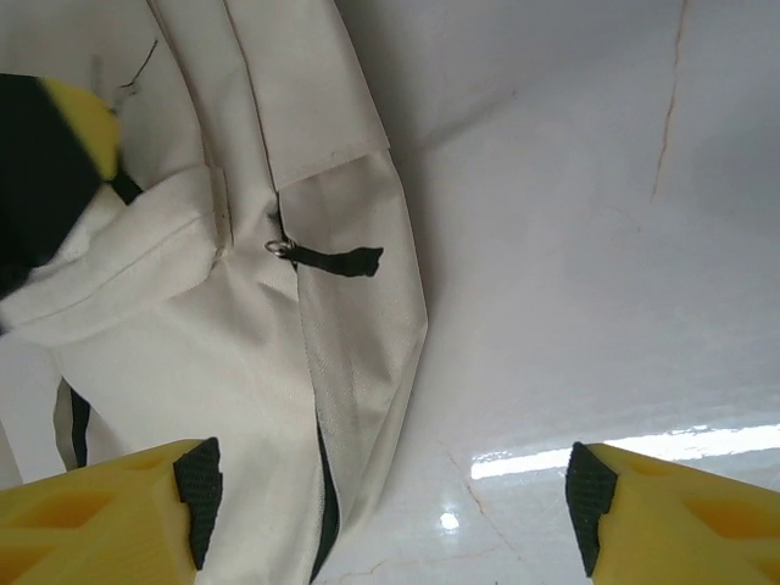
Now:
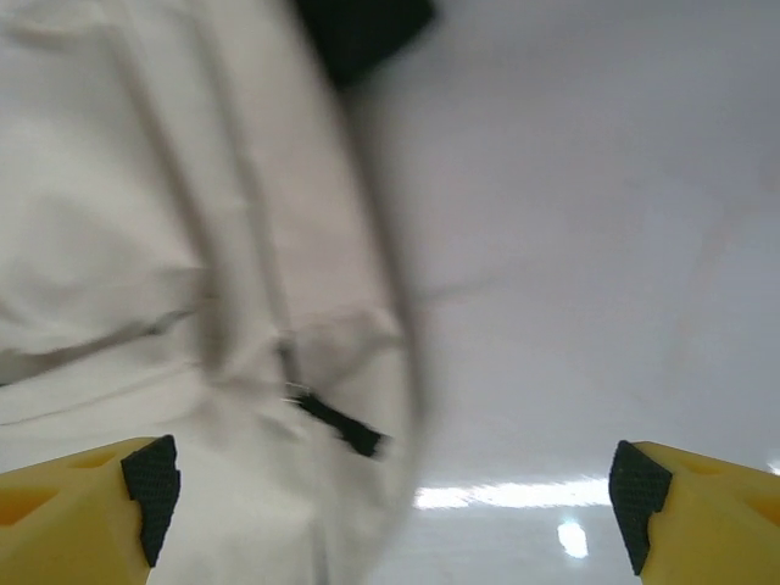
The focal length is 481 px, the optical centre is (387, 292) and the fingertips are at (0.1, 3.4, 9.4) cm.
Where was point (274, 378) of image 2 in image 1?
[268, 240]
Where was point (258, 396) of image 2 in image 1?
[258, 261]
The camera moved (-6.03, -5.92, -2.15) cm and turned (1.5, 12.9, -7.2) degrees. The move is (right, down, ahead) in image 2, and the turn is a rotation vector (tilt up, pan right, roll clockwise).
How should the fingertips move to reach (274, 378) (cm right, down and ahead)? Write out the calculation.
In image 1: (268, 240)
Lens distortion: small
Without the rotation = (268, 240) rotated by (-1.5, -12.9, 7.2) degrees = (153, 226)
Disparity in y = 226 - 378 = -152 px
Pixels from centre = 226 - 292 = -66 px
Depth = (focal length · move down - pixels from centre · move ahead) / disparity = (481 · (-5.92) - (-66) · (-2.15)) / (-152) = (-2847.52 - 141.9) / (-152) = -2989.42 / (-152) = 19.7 cm
Right of the camera = (x - centre x) · depth / focal length = (274 - 387) · 19.7 / 481 = -4.6 cm
Down from the camera = (y - centre y) · depth / focal length = (378 - 292) · 19.7 / 481 = 3.5 cm
Offset = (right, down, depth) - fingertips = (-4.6, 3.5, 19.7) - (0.1, 3.4, 9.4) = (-4.7, 0.1, 10.3) cm
Is that point where the fingertips would close? no
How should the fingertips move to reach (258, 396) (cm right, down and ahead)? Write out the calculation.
In image 1: (258, 261)
Lens distortion: small
Without the rotation = (258, 261) rotated by (-1.5, -12.9, 7.2) degrees = (138, 247)
Disparity in y = 247 - 396 = -149 px
Pixels from centre = 247 - 292 = -45 px
Depth = (focal length · move down - pixels from centre · move ahead) / disparity = (481 · (-5.92) - (-45) · (-2.15)) / (-149) = (-2847.52 - 96.75) / (-149) = -2944.27 / (-149) = 19.8 cm
Right of the camera = (x - centre x) · depth / focal length = (258 - 387) · 19.8 / 481 = -5.3 cm
Down from the camera = (y - centre y) · depth / focal length = (396 - 292) · 19.8 / 481 = 4.3 cm
Offset = (right, down, depth) - fingertips = (-5.3, 4.3, 19.8) - (0.1, 3.4, 9.4) = (-5.4, 0.9, 10.4) cm
Is that point where the fingertips would close? no
